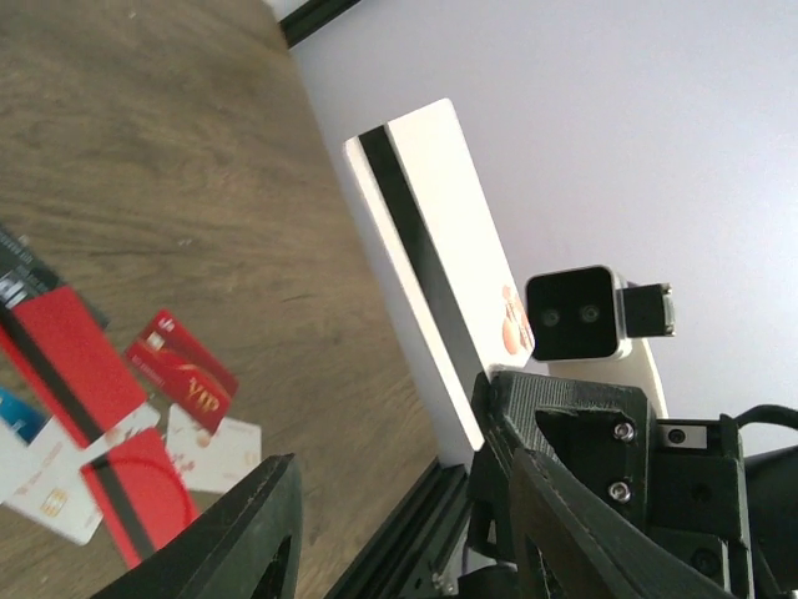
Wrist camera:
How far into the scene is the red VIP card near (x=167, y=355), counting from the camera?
34.3 centimeters
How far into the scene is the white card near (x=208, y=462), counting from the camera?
34.1 centimeters
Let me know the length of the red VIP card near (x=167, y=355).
8.5 centimeters
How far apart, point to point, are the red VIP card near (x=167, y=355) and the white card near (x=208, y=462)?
8.1 centimeters
